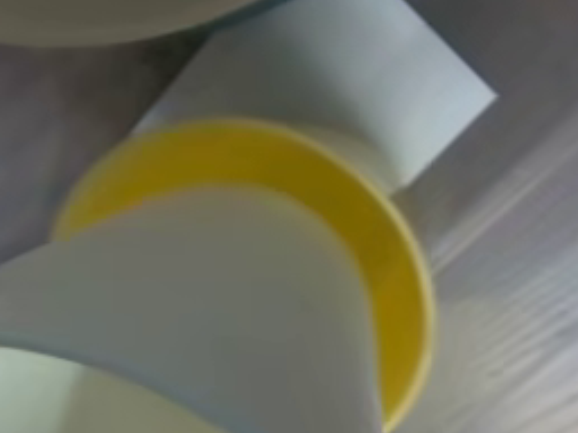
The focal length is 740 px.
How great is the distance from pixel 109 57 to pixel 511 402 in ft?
0.545

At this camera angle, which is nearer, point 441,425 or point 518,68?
point 518,68

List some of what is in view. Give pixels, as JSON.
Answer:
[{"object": "yellow cup", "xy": [371, 255]}]

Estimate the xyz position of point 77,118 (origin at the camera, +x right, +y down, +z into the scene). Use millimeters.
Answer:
(-64, -29, 237)

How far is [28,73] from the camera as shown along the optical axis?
0.778 feet

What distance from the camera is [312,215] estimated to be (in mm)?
152

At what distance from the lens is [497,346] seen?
0.228m

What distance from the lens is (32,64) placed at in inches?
9.29

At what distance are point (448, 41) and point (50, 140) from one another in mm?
126

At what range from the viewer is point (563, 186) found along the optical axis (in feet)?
0.695

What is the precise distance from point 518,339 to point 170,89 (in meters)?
0.132

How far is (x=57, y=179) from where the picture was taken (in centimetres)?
24.4

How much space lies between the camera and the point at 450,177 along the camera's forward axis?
217 millimetres

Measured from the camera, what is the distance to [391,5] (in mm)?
208

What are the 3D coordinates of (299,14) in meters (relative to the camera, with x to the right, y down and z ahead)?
(0.004, -0.056, 0.214)

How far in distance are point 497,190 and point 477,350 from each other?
53 mm

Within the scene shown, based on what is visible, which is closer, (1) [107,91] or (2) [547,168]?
(2) [547,168]
